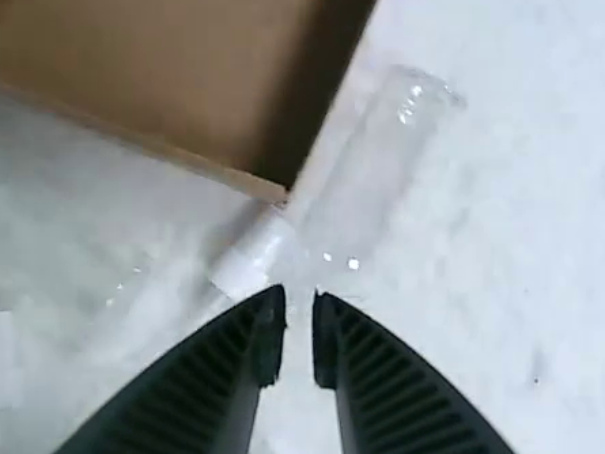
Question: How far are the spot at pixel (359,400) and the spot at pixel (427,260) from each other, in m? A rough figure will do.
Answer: I get 0.17 m.

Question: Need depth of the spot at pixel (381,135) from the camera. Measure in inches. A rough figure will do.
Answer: Roughly 11 in from the viewpoint.

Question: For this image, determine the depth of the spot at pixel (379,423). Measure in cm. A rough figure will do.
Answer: 10 cm.

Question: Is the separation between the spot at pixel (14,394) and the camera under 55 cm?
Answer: Yes

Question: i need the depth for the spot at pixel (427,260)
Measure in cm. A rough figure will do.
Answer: Its depth is about 27 cm.

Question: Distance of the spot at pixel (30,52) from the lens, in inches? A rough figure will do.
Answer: I'd say 11 in.

